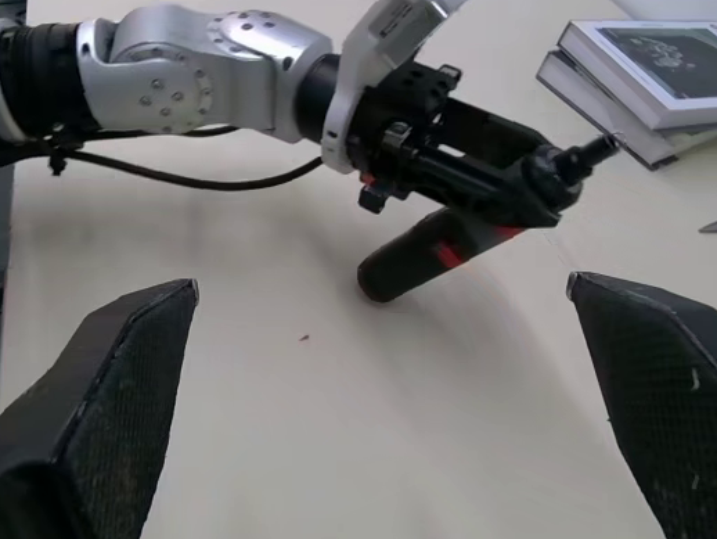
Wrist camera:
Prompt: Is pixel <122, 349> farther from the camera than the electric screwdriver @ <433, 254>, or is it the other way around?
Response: The electric screwdriver @ <433, 254>

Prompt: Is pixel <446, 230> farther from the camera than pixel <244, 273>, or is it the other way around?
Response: Pixel <244, 273>

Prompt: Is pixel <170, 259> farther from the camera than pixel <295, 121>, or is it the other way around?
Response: Pixel <170, 259>

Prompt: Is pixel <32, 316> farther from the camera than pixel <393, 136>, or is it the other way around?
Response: Pixel <32, 316>

